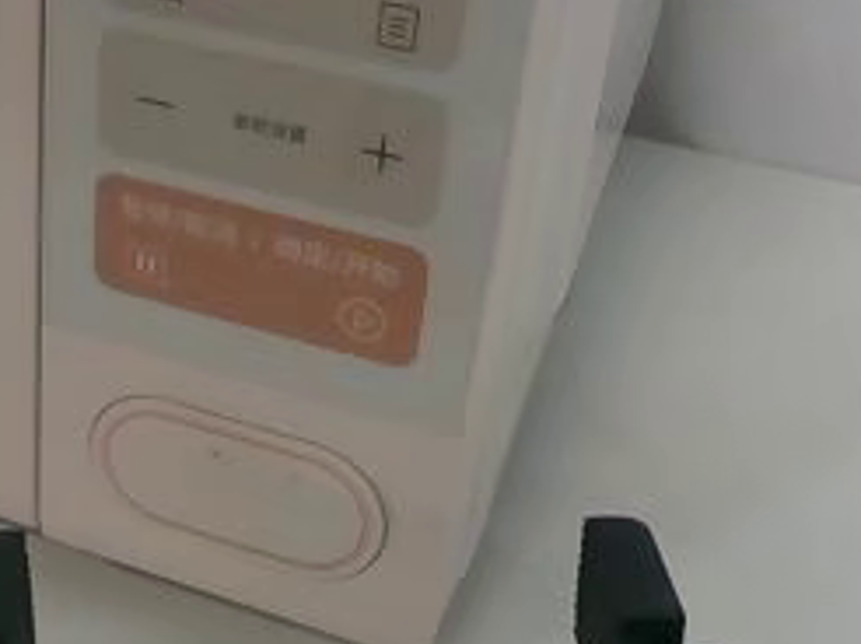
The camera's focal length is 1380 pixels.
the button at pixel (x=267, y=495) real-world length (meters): 0.06
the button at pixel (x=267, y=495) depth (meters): 0.25
